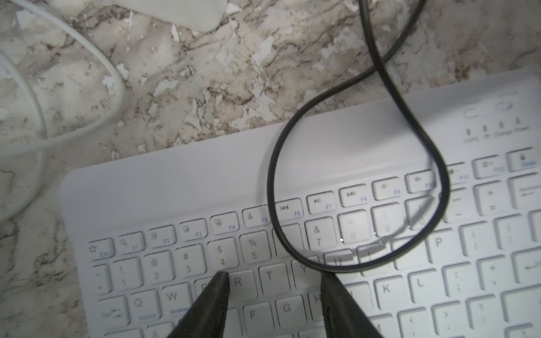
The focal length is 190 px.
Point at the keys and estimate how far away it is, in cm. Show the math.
Pixel: (269, 277)
Opposite edges: (260, 282), (288, 276)
Size in pixels = √((288 − 260)² + (282 − 276)²) = 29 px
Physical size ≈ 1.3 cm
Depth = focal length × physical size / size in pixels = 190 × 1.3 / 29 = 8.5 cm
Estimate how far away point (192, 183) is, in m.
0.094
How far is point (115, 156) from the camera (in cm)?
9.6
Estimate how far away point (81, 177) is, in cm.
9.7
